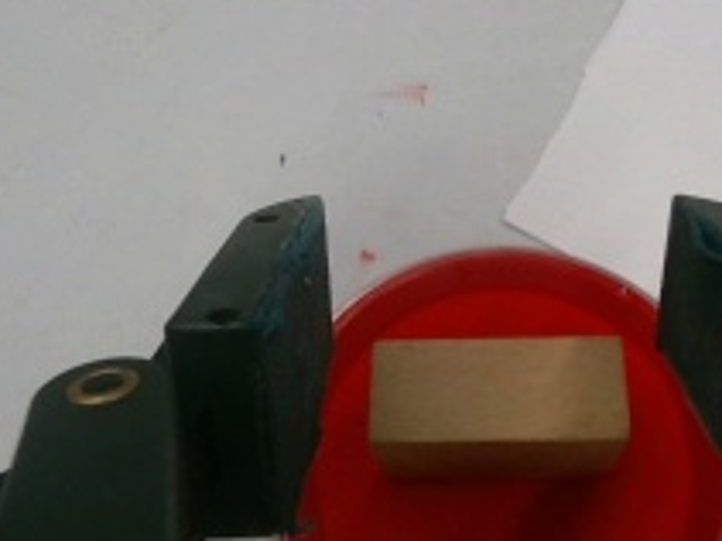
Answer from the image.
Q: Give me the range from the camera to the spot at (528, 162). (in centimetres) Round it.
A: about 16 centimetres
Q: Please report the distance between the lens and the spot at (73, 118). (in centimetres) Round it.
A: about 19 centimetres
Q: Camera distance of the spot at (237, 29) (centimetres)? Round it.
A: about 19 centimetres
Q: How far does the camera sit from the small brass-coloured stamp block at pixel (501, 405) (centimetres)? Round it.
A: about 9 centimetres
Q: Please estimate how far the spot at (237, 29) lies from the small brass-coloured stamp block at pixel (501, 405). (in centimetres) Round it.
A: about 13 centimetres
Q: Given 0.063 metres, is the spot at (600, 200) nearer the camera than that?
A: no
